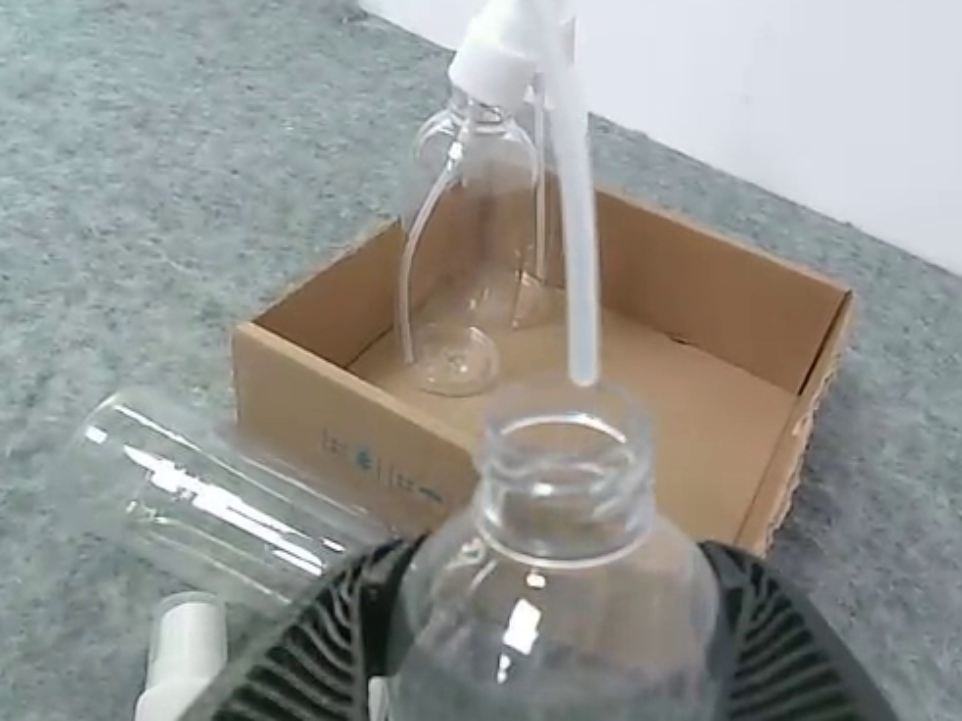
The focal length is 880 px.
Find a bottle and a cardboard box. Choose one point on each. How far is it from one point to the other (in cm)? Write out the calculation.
Bottle: at (555, 637), depth ≈ 10.2 cm
Cardboard box: at (725, 337), depth ≈ 37.6 cm
Offset across the image ≈ 8.0 cm
Depth offset = 37.6 - 10.2 = 27.4 cm
Straight-line distance = √(offset across the image² + depth offset²) = √(8.0² + 27.4²) = 28.5 cm
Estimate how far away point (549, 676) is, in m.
0.102
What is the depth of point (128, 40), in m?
0.539
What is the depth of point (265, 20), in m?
0.595
